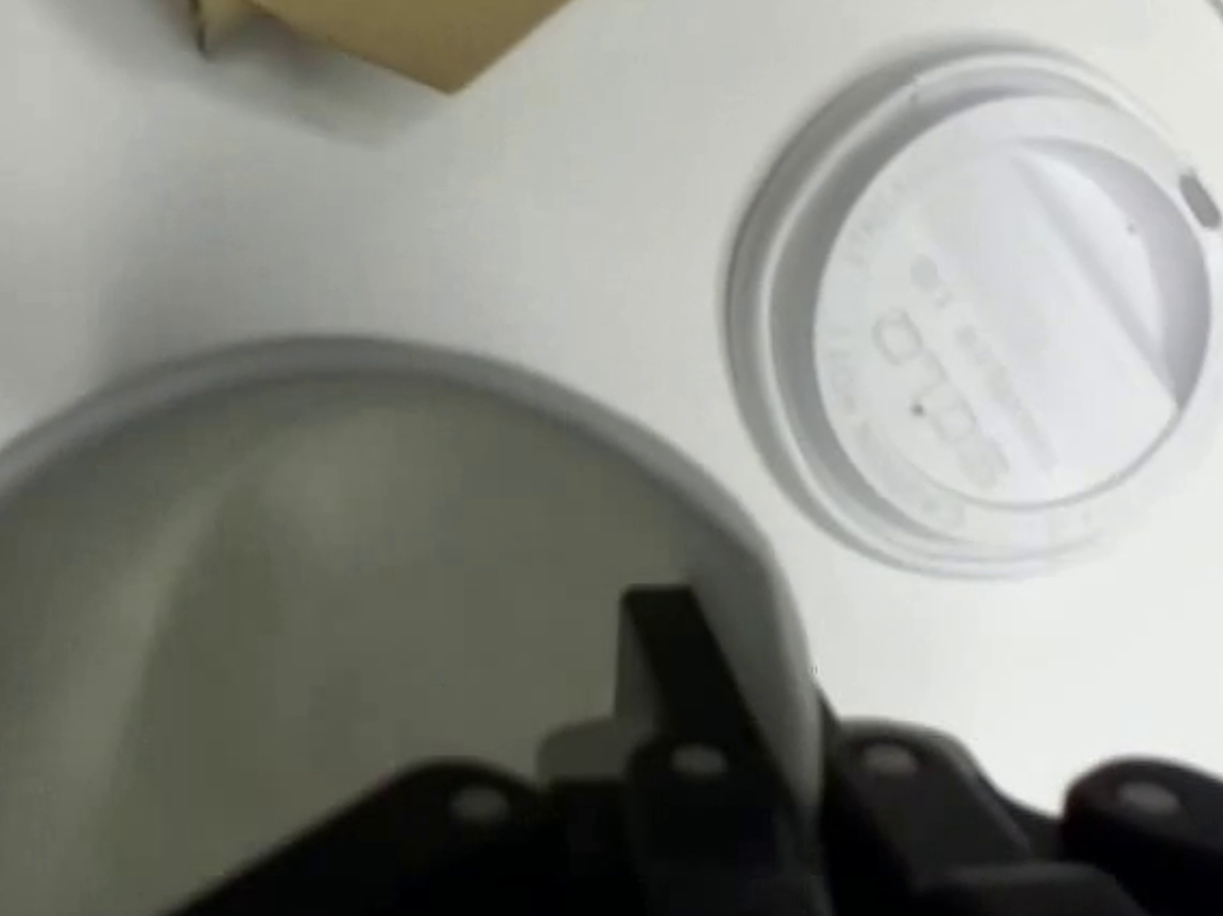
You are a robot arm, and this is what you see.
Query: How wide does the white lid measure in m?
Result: roughly 0.083 m
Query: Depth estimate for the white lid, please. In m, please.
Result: roughly 0.264 m
